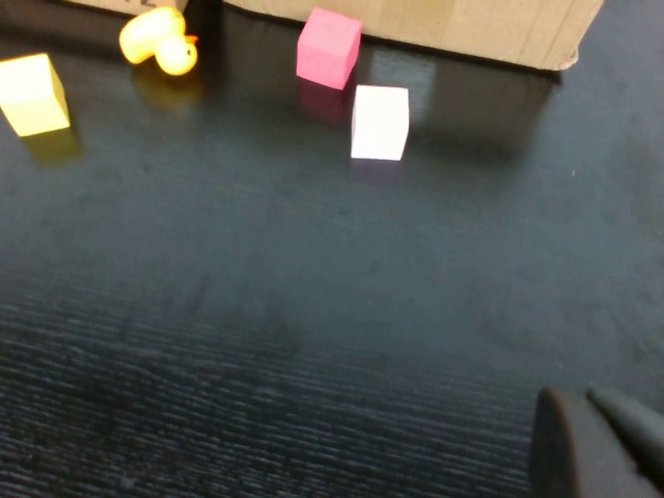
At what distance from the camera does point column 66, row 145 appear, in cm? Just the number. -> 44.2
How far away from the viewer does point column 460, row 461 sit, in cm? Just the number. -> 36.4
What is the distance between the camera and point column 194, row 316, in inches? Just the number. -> 15.4
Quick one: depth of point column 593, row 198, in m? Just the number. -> 0.461
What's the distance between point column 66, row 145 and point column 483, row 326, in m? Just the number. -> 0.310
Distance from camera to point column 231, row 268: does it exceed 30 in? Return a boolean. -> false
